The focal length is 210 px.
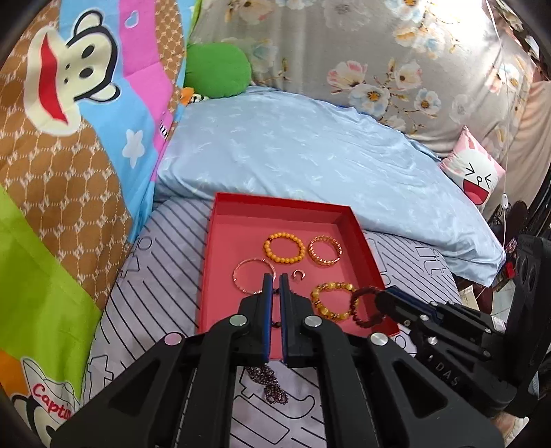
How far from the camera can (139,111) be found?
266 millimetres

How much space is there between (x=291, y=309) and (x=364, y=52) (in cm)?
109.3

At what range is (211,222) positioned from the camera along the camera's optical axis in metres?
0.279

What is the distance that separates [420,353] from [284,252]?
25.4 centimetres

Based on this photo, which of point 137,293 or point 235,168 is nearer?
point 137,293

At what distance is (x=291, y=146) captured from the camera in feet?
1.696

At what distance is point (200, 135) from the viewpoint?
460 millimetres

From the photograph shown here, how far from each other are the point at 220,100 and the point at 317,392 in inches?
35.04

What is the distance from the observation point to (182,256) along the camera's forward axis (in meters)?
0.285

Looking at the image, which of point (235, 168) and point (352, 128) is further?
point (352, 128)

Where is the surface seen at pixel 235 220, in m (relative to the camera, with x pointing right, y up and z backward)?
(-0.066, 0.006, -0.351)

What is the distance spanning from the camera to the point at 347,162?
0.531m

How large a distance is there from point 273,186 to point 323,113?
63.6 cm

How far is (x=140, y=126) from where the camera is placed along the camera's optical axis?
0.883 ft

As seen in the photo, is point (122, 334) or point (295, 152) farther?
point (295, 152)

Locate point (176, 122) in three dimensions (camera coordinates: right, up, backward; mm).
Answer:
(-261, 267, -470)

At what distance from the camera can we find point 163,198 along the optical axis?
368 mm

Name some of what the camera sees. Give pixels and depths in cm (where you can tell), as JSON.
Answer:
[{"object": "thin pink bangle", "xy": [248, 276]}, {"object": "red tray", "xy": [220, 241], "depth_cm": 31.7}, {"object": "green plush", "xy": [215, 71], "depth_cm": 65.6}, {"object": "dark red bead bracelet", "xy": [362, 308]}, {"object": "pink rabbit cushion", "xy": [475, 172]}, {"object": "orange bead bracelet", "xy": [284, 247]}]
